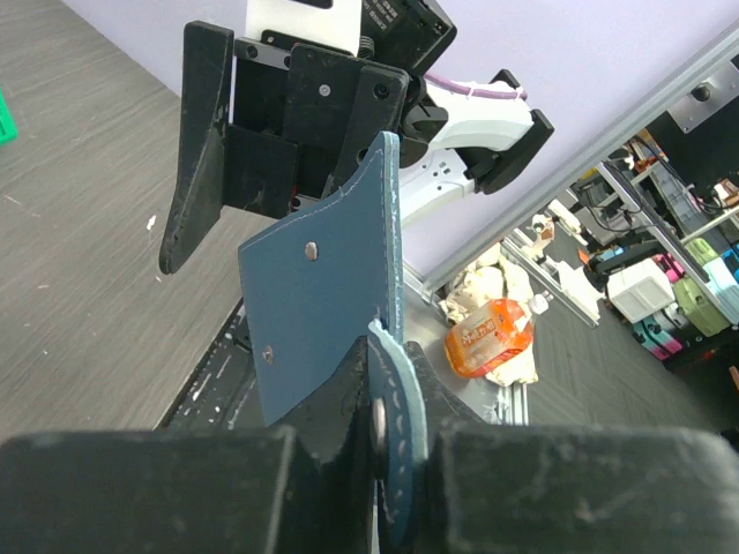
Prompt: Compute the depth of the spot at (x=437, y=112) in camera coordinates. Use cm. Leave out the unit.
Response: 41.0

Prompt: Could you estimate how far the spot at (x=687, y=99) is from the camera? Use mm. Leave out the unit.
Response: 837

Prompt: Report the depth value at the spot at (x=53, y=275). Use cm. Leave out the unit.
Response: 54.4

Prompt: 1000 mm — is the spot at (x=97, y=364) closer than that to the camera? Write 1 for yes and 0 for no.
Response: 1

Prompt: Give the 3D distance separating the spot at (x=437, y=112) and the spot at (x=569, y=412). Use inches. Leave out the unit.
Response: 118.0

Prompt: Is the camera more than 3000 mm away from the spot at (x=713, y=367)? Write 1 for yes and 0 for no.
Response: 1

